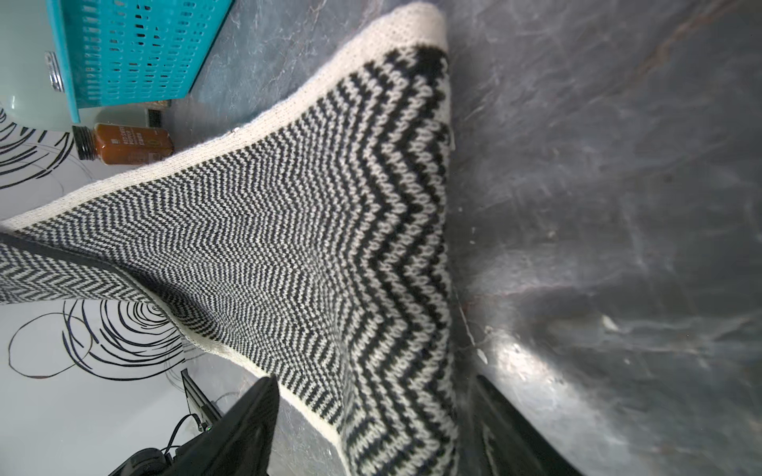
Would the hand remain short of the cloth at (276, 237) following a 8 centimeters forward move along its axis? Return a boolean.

True

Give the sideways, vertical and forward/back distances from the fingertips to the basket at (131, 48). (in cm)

20.5 to the left; 12.0 up; 20.0 forward

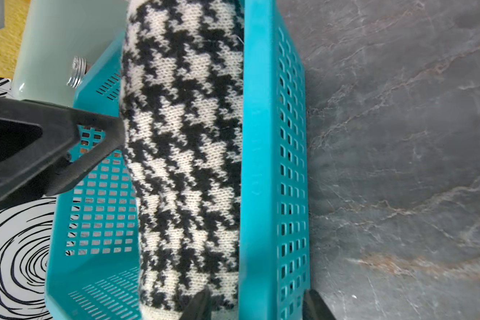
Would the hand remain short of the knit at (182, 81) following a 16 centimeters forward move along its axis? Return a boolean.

False

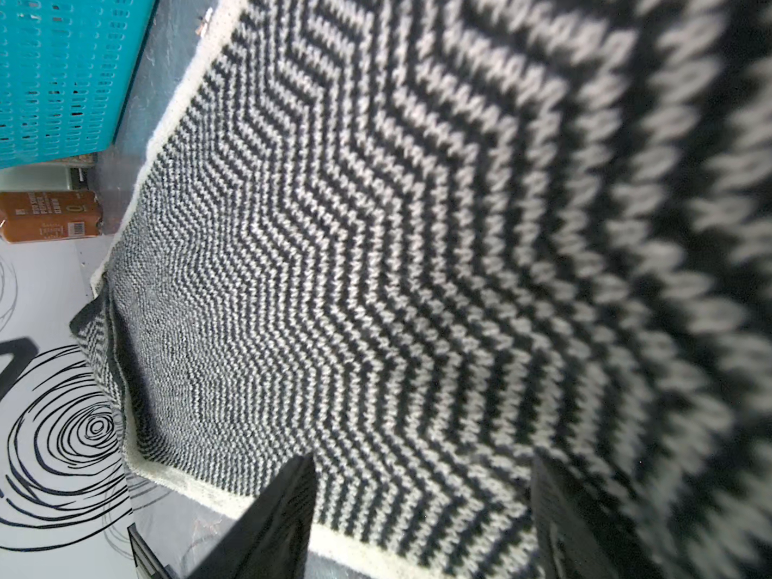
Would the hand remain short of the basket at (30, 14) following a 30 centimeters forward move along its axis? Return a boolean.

False

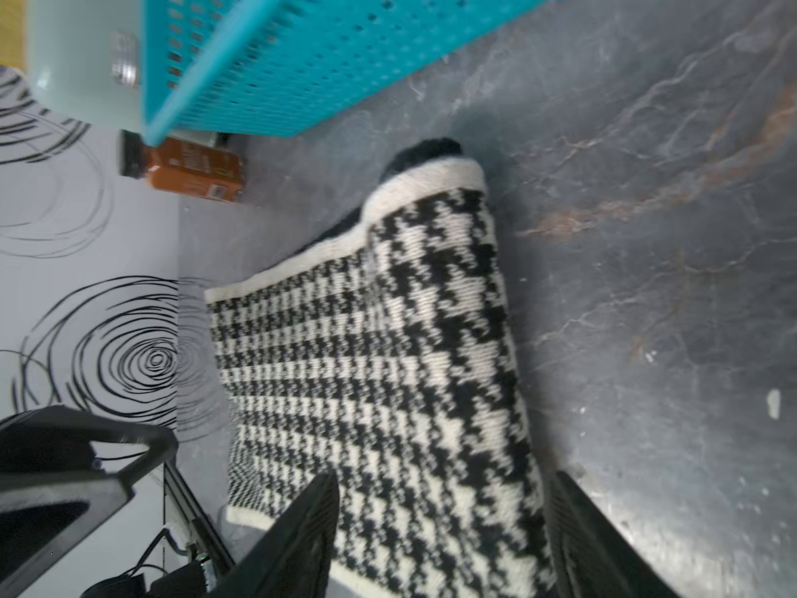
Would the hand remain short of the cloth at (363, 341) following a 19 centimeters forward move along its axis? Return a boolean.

False

